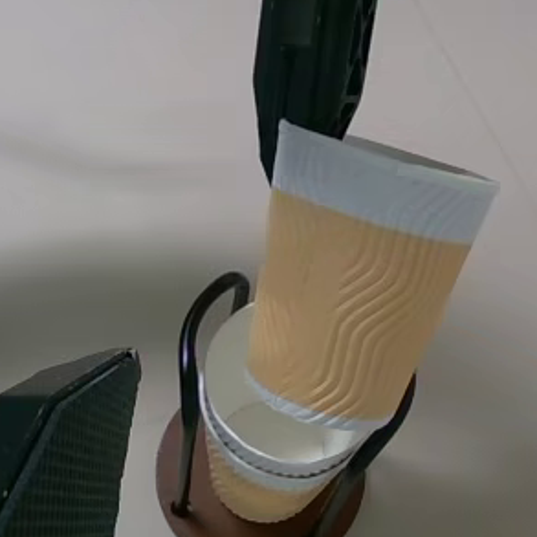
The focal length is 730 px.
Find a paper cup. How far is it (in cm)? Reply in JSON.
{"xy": [374, 224], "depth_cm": 20.5}
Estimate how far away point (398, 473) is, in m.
0.370
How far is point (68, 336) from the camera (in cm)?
38.8
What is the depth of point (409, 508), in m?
0.361
